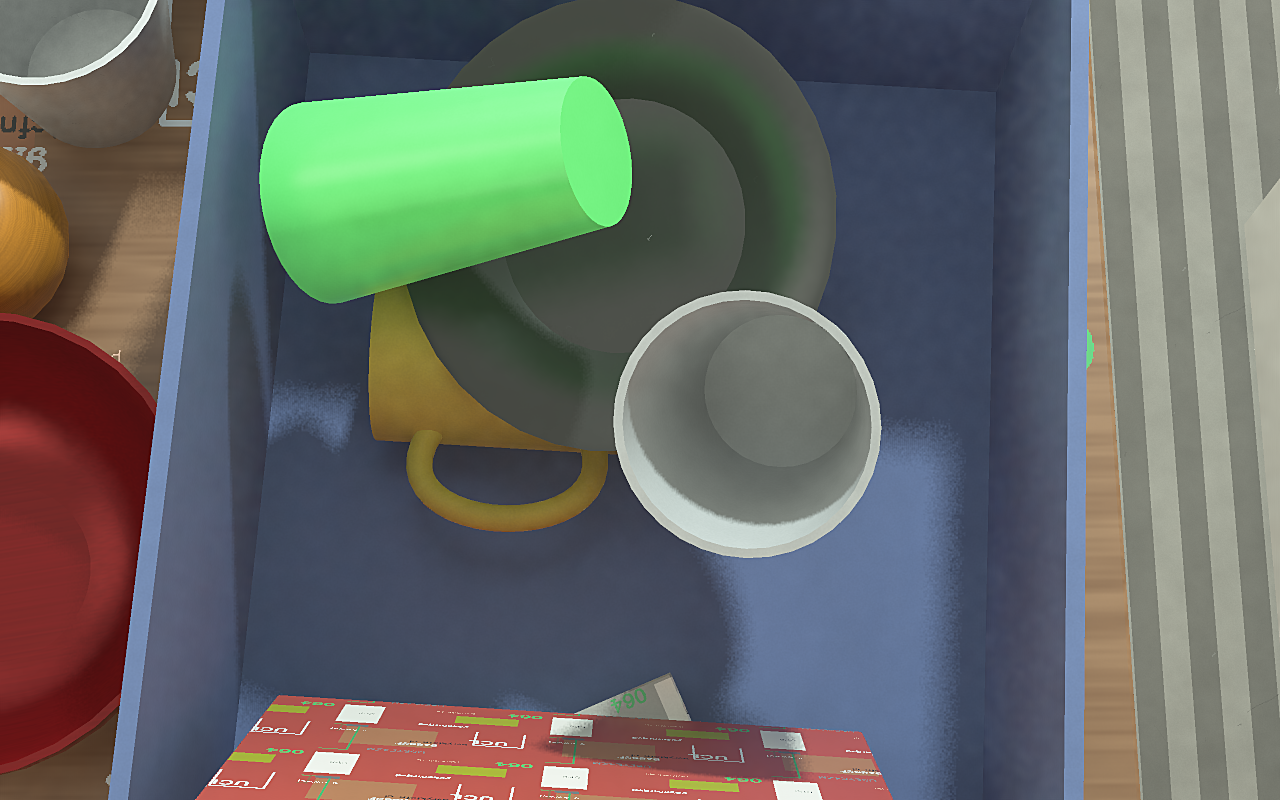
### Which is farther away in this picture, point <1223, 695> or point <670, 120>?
It's point <1223, 695>.

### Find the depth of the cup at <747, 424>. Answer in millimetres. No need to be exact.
Around 781mm.

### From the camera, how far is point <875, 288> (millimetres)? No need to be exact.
Roughly 906mm from the viewpoint.

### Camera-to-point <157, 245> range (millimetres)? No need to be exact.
About 913mm.

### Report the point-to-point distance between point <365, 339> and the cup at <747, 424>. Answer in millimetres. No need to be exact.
That's roughly 193mm.

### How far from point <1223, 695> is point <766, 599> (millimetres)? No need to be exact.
Just about 910mm.

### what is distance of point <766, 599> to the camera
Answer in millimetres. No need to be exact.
It's roughly 872mm from the lens.

